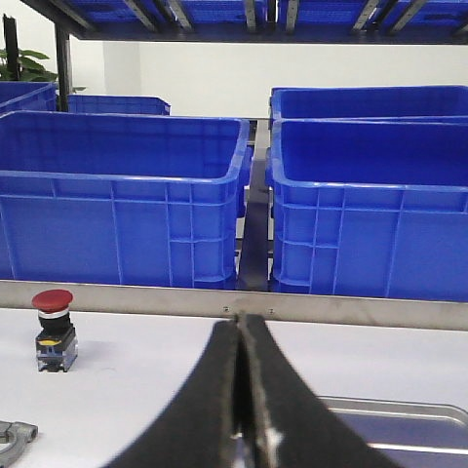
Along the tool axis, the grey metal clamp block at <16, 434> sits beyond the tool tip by 20 centimeters.
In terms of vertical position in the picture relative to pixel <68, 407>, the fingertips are further up.
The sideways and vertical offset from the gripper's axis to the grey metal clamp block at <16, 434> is 18 centimeters to the left and 22 centimeters down.
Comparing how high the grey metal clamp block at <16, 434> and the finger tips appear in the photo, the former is lower.
